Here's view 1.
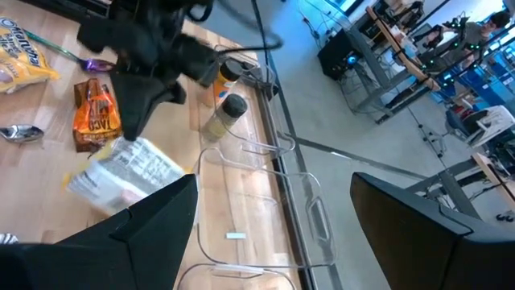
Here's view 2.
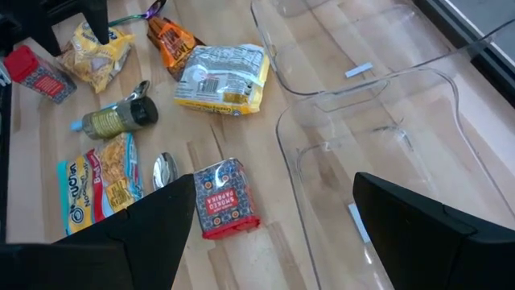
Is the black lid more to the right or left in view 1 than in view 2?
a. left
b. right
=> b. right
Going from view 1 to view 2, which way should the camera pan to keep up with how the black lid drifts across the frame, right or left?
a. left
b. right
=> a. left
